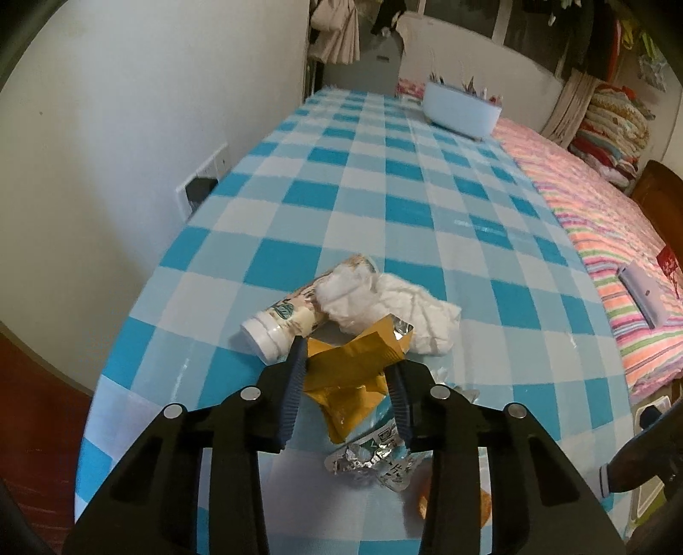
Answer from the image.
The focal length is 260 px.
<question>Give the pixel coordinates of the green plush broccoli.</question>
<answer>This image doesn't seem to have a green plush broccoli in it.</answer>
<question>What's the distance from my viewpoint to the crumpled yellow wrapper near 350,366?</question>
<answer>about 11.0 centimeters</answer>
